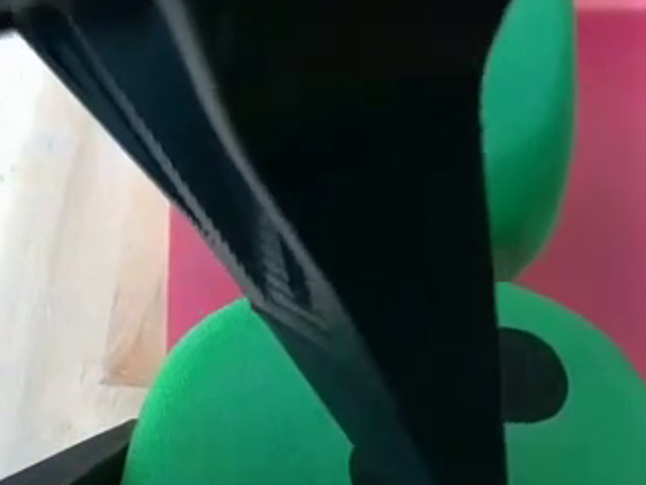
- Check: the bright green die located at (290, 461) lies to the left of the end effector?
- yes
